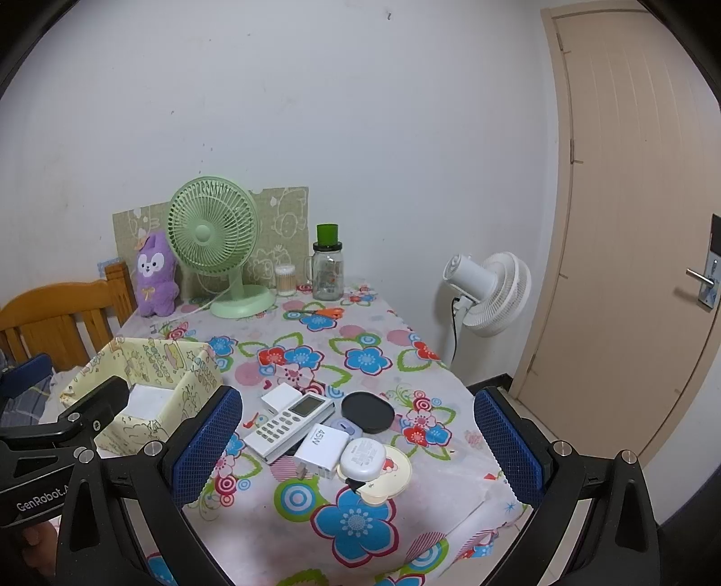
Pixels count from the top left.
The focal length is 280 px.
<question>How far off is the worktop at (361, 528) from whoever took this picture? A rough figure will do.</question>
<answer>21cm</answer>
<question>What is the depth value of the white charger at (326, 446)? A rough figure will do.</question>
<answer>28cm</answer>
<question>How much distance separates the camera from the black disc at (367, 411)? A rough figure will do.</question>
<answer>34cm</answer>
<question>What's the front-to-back distance from point (421, 504) to point (254, 427), relative to the camera? A rough figure will do.</question>
<answer>9cm</answer>
